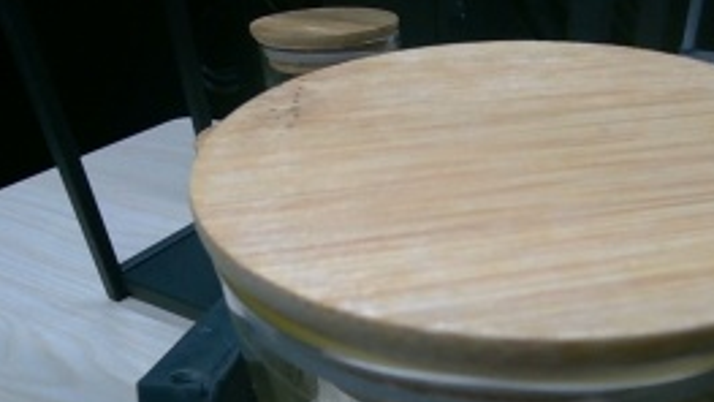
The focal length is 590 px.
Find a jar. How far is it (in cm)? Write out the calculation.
Pixel: (316, 36)
Opposite edges: (261, 53), (391, 14)
Size in pixels = √((391 − 261)² + (53 − 14)²) = 136 px
True size ≈ 6.2 cm
Distance = focal length × true size ÷ size in pixels = 590 × 6.2 ÷ 136 = 26.9 cm
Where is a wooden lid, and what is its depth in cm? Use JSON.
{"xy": [541, 210], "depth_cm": 5.5}
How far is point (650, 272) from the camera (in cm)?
4.8
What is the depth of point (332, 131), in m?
0.068
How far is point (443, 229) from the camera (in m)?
0.052
